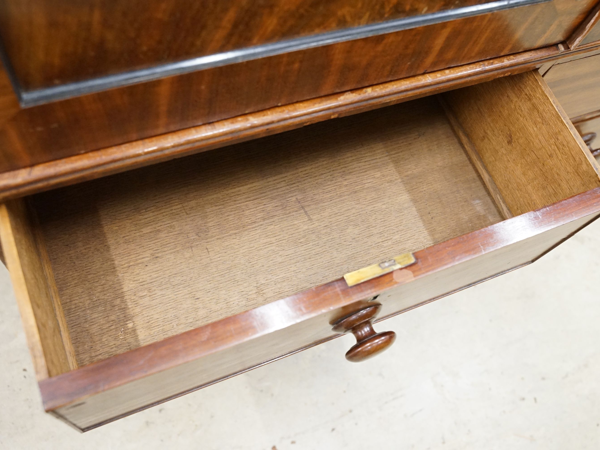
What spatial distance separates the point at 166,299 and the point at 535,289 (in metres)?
0.88

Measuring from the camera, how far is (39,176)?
16.7 inches

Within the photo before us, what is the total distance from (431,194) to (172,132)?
39cm

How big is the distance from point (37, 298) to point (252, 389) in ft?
1.76

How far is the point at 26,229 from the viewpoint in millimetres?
518

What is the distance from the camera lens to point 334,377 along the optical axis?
96cm

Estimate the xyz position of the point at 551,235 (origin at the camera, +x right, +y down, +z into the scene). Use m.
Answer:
(0.29, 0.01, 0.56)

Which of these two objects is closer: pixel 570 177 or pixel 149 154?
pixel 149 154

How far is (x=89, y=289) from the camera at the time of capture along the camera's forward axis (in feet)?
1.82

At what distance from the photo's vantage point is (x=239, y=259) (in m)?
0.61

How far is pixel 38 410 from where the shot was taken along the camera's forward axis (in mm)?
853

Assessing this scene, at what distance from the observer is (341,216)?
66 centimetres

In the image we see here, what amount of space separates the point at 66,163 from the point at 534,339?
0.99m

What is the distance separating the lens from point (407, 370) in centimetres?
100

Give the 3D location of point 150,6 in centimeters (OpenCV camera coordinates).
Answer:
(-10, -15, 35)

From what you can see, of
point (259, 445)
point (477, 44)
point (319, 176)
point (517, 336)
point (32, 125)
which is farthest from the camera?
point (517, 336)

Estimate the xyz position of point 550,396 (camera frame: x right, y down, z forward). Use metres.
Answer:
(0.52, 0.35, 1.02)

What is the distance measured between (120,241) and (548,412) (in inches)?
35.7

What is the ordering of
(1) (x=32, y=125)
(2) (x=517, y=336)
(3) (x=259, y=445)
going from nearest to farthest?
(1) (x=32, y=125) → (3) (x=259, y=445) → (2) (x=517, y=336)

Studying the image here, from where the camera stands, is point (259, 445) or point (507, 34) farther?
point (259, 445)

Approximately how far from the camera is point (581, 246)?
119 centimetres

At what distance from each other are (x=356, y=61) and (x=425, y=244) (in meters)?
0.28

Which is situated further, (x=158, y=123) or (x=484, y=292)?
(x=484, y=292)
